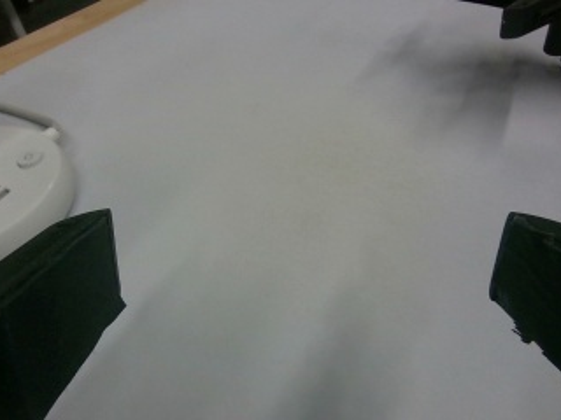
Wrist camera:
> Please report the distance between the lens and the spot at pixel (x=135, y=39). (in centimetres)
41.3 cm
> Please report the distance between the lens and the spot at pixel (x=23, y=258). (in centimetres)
6.8 cm
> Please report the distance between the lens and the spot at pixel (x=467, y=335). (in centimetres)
20.3 cm
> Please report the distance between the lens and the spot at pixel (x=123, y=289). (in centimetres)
21.4 cm
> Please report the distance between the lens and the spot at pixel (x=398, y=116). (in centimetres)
32.9 cm
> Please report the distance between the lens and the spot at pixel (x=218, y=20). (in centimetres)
44.9 cm
